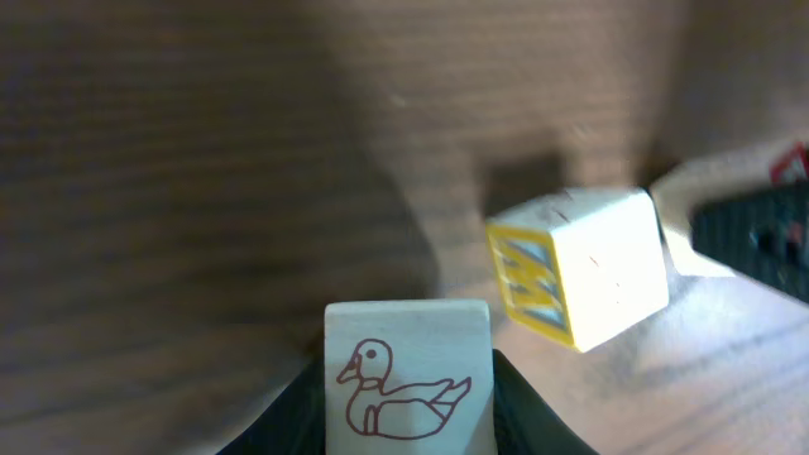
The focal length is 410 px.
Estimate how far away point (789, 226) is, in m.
0.099
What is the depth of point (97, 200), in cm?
8.1
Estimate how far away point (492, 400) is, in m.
0.075
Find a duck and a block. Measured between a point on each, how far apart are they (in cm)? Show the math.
Duck: at (402, 412), depth ≈ 7.4 cm
Block: at (408, 346), depth ≈ 7.7 cm
Gap in the image plane ≈ 1.1 cm
Depth gap = 7.7 − 7.4 = 0.3 cm
Total distance = √(gap in the image plane² + depth gap²) = √(1.1² + 0.3²) = 1.1 cm
